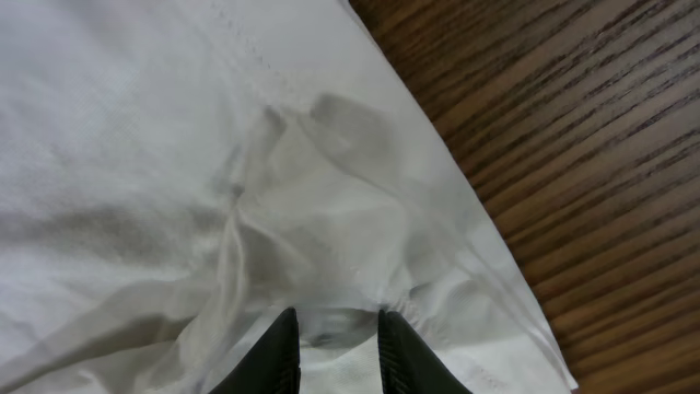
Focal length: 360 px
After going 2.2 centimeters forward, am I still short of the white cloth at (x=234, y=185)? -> no
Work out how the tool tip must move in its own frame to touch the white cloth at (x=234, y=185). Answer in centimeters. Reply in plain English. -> The TCP reaches the white cloth at (x=234, y=185) after a tool-frame translation of 2.8 centimeters to the left, 3.6 centimeters up and 1.0 centimeters forward.
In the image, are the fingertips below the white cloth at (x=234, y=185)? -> Yes.
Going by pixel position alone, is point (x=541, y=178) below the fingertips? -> No.
